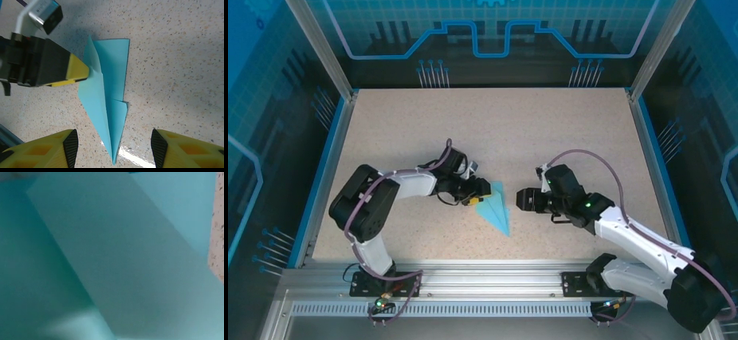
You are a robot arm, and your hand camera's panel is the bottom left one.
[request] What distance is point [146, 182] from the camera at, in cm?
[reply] Approximately 9.1 centimetres.
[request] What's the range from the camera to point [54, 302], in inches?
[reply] Approximately 3.4 inches.
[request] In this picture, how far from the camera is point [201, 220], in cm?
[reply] Approximately 11.5 centimetres.
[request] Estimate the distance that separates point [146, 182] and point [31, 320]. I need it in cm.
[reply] Approximately 5.4 centimetres.
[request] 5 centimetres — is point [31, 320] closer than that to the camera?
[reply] Nope.
